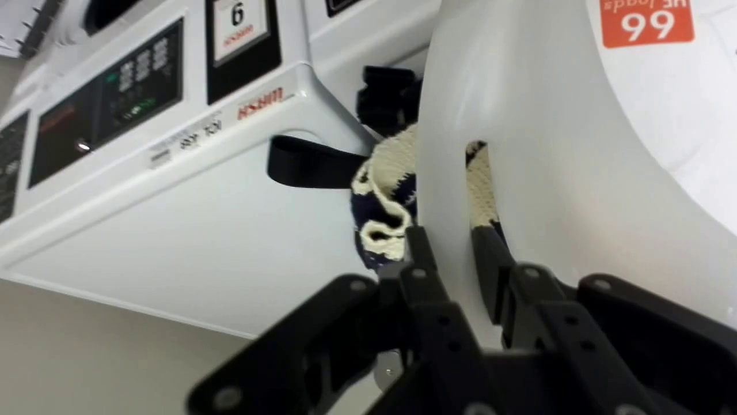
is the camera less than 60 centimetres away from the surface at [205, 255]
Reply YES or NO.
NO

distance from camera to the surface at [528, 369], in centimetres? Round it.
9

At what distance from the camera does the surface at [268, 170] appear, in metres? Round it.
0.48

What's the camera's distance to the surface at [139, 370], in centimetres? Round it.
95

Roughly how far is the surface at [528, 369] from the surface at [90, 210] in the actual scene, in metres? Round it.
0.67

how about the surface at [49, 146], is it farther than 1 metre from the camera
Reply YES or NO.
NO

